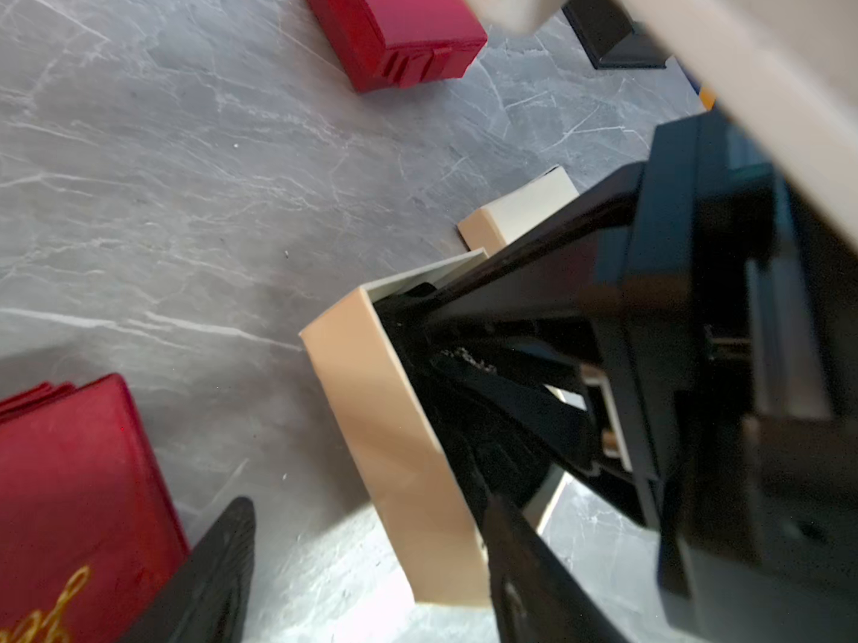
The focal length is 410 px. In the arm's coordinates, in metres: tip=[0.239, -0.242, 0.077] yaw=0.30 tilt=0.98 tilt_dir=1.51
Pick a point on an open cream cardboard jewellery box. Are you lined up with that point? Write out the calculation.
Open cream cardboard jewellery box: at (384, 433)
Where the gripper would land, going straight down: (291, 504)
Offset right in the picture ≈ 0.011 m
Offset up in the picture ≈ 0.020 m
Picture right, in the arm's axes = (cos(yaw), sin(yaw)) = (cos(0.30), sin(0.30)) = (0.955, 0.296)
Picture up, in the arm's axes = (-sin(yaw), cos(yaw)) = (-0.296, 0.955)
Move = offset right × picture right + offset up × picture up = 0.011 × (0.955, 0.296) + 0.020 × (-0.296, 0.955) = (0.005, 0.022) m
Goal = tip + move = (0.239, -0.242) + (0.005, 0.022) = (0.244, -0.220) m
Distance to move = √(0.005² + 0.022²) = 0.023 m
Lined up (within 0.02 m)? 0.023 ≥ 0.02, so no
